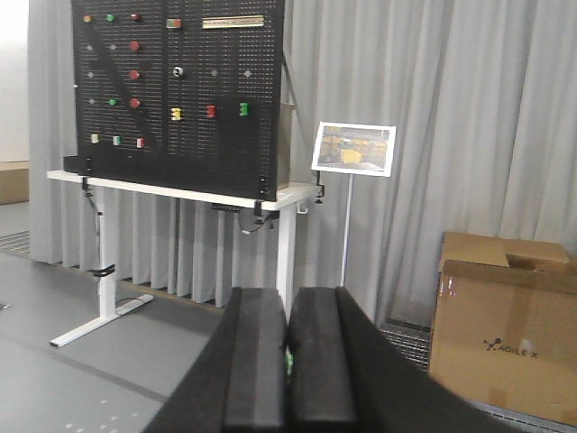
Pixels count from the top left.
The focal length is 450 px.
Compare the spot at pixel <393, 69> with the spot at pixel <135, 271>: which one is closer to the camera?
spot at pixel <393, 69>
whats closer to the camera the spot at pixel <53, 290> or the spot at pixel <28, 383>
spot at pixel <28, 383>
From where this photo was taken, how far away is the spot at pixel <47, 262> (feet)? Digits only.
10.8
Depth to the spot at pixel <448, 96>, please. Use feet. Digits only.
6.6
